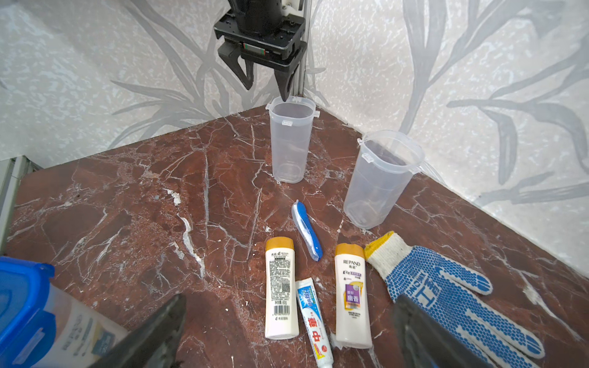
Is the gold cap seen at (x=344, y=248) or the blue-dotted glove nearer my end effector?

The gold cap

Is the toothbrush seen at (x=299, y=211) positioned less than 0.4 m from the arm's fingertips?

Yes

Distance the end effector must still advance to draw even with the toothpaste tube seen at (x=307, y=299)?

0.118 m

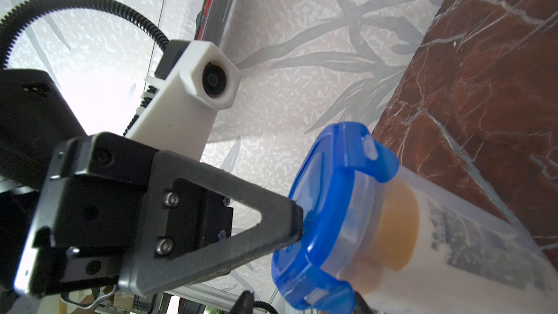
Is the lid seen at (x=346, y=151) positioned less than 0.047 m from the arm's fingertips?

No

